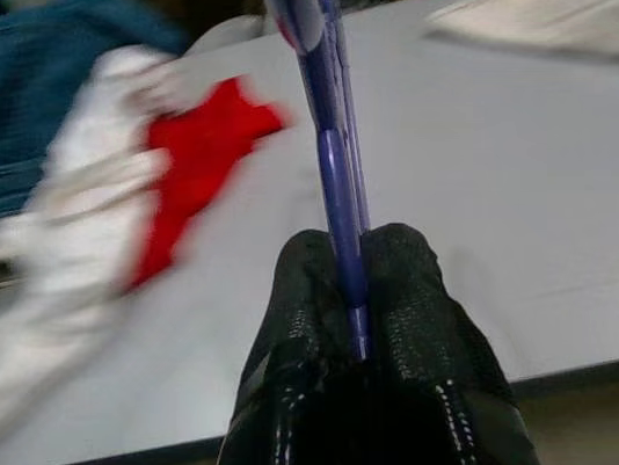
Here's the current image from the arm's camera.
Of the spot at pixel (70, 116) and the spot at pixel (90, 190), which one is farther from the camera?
The spot at pixel (70, 116)
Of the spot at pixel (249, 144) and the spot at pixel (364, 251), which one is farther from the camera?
The spot at pixel (249, 144)
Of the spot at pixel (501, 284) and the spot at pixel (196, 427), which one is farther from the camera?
The spot at pixel (501, 284)
